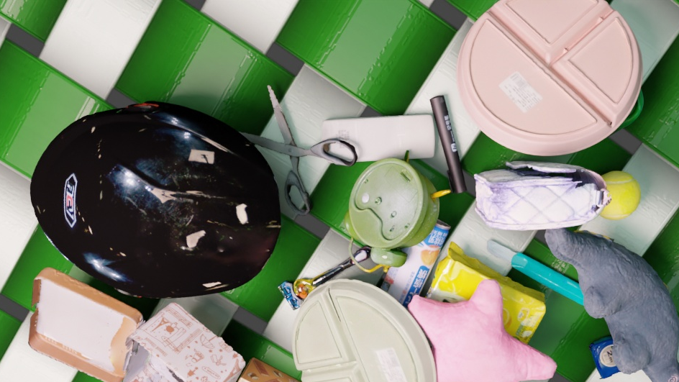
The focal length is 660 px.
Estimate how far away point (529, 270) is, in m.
0.923
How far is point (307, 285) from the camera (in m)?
0.907
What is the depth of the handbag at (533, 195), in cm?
81.3
